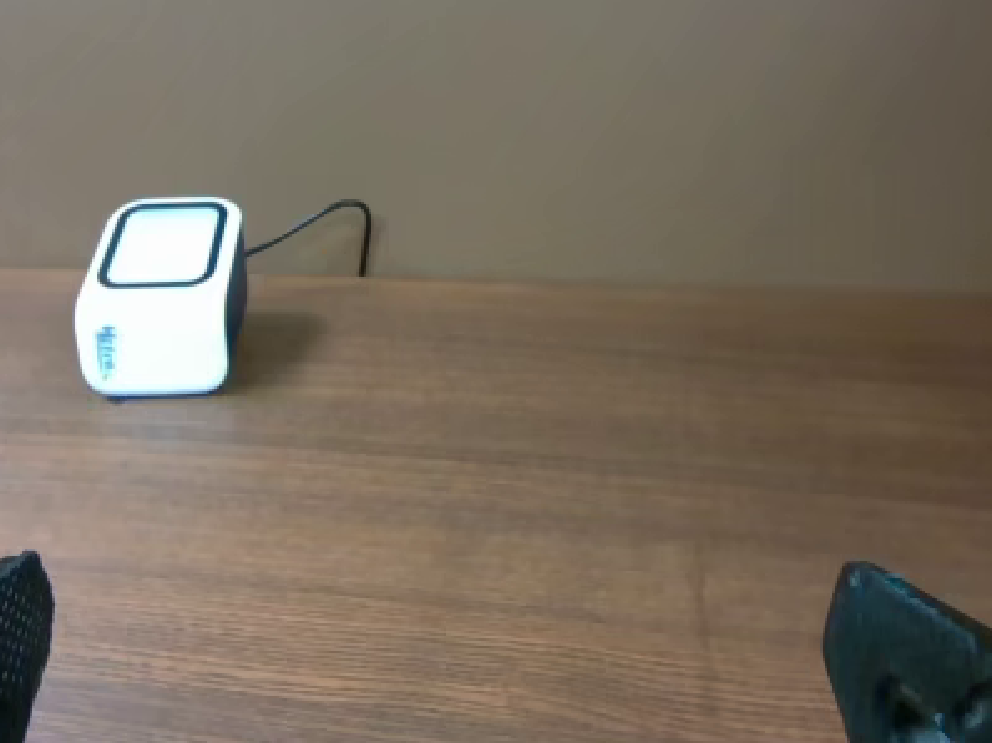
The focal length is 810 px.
Would you mind estimating how wide the small white box @ (160, 302) is in millimeters? Just the number.

97

